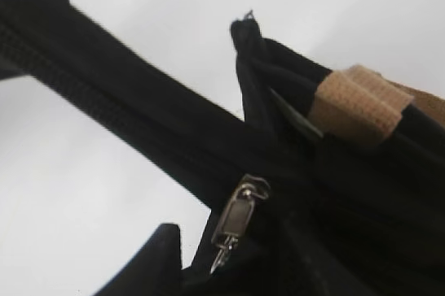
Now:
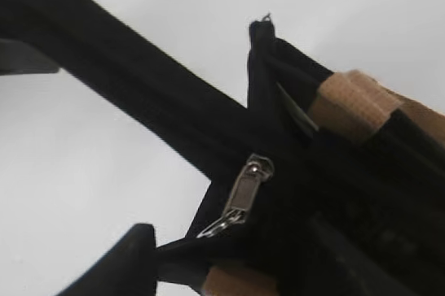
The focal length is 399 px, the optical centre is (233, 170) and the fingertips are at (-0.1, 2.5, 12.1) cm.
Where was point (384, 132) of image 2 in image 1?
[397, 136]
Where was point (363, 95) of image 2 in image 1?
[367, 94]
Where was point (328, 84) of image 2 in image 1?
[326, 85]
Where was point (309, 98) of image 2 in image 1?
[307, 103]
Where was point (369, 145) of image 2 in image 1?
[381, 151]
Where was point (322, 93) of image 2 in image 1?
[320, 96]
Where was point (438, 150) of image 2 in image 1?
out of view
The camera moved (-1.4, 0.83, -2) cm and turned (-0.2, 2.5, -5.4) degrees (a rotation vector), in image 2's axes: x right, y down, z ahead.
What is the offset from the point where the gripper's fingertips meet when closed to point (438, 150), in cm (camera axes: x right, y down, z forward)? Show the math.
Match in image 1: out of view, so can't triangulate
Depth ~ 15.1 cm
Right of the camera = (x - centre x) * depth / focal length = (438 - 233) * 15.1 / 399 = 7.8 cm
Down from the camera = (y - centre y) * depth / focal length = (150 - 170) * 15.1 / 399 = -0.8 cm
From the fingertips = (right, down, depth) - fingertips = (7.8, -0.8, 15.1) - (-0.1, 2.5, 12.1) = (7.9, -3.3, 3.0) cm
Would the fingertips close on that exact spot? no
